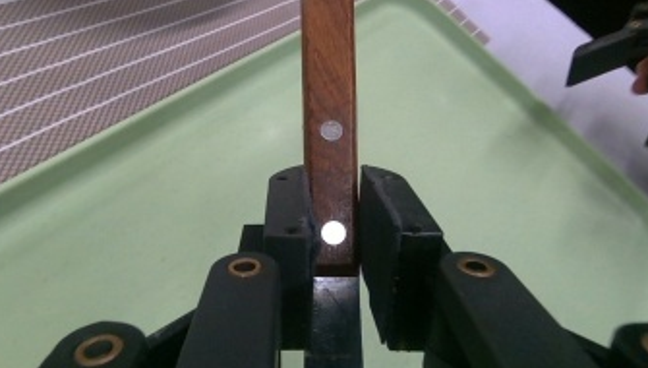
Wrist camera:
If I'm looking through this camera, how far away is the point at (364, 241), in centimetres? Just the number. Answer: 9
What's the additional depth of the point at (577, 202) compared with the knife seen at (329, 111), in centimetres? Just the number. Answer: 18
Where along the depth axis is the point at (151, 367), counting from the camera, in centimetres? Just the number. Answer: 6
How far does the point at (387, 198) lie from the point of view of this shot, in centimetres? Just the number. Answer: 9
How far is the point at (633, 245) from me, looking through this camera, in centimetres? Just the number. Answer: 29
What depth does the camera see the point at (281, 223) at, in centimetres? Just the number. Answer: 8
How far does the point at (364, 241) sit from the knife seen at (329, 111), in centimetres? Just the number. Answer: 3
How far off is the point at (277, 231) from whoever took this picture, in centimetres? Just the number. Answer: 8
